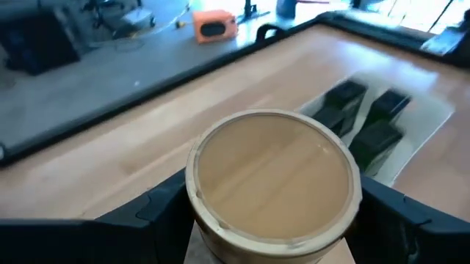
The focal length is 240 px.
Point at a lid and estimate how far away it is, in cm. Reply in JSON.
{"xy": [221, 231], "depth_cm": 6.9}
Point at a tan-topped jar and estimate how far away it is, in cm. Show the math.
Pixel: (273, 180)
Endpoints: (186, 186), (360, 186)
Span in the image = 360 − 186 = 174 px
Physical span ≈ 5.8 cm
Depth = focal length × physical span ÷ span in the image = 240 × 5.8 ÷ 174 = 8.0 cm
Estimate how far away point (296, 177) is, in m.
0.086
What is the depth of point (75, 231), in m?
0.038
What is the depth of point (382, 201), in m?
0.069
